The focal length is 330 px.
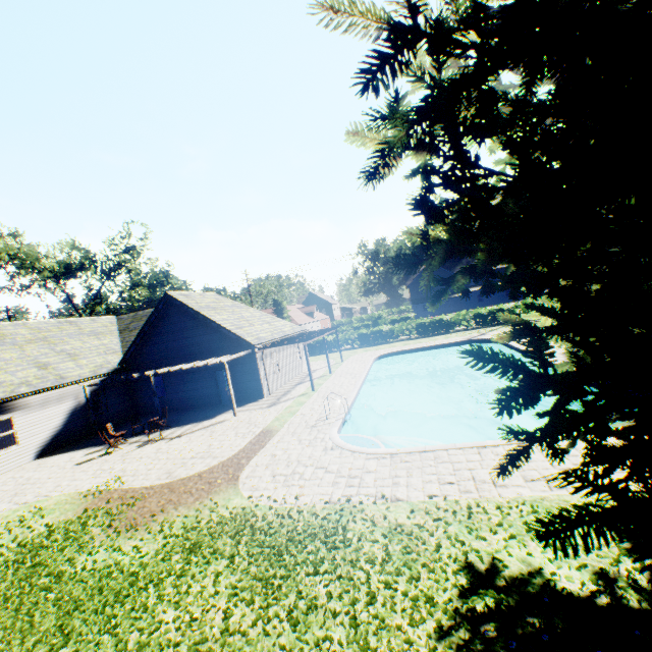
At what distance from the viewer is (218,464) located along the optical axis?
11523 millimetres

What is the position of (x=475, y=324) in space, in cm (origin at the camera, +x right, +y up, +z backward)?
(1589, 16, -3472)

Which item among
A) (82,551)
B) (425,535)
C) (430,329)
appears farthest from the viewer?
(430,329)

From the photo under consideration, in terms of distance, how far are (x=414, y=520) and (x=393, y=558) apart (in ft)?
3.58

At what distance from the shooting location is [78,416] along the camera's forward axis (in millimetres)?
19141

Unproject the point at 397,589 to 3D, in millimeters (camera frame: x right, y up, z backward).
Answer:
(1127, -4134, -5117)

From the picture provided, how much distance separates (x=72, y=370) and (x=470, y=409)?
934 inches

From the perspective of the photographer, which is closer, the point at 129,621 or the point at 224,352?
the point at 129,621

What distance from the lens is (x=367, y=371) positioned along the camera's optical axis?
2297 centimetres

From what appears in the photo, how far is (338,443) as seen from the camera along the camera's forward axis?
11141mm

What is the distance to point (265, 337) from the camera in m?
22.1

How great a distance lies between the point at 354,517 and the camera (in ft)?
23.3

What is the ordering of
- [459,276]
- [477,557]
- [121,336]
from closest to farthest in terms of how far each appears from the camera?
[459,276] < [477,557] < [121,336]

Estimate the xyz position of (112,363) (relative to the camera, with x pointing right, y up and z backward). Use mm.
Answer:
(-14587, -2541, -22281)

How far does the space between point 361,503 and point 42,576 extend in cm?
712

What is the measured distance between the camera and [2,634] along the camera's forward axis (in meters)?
5.73

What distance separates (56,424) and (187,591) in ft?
56.5

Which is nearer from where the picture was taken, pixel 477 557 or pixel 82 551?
pixel 477 557

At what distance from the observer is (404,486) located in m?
7.91

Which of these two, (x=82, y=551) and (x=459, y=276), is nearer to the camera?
(x=459, y=276)

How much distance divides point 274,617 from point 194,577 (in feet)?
6.93

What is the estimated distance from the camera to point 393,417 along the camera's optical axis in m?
19.9

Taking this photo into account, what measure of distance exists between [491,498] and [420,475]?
1.79m
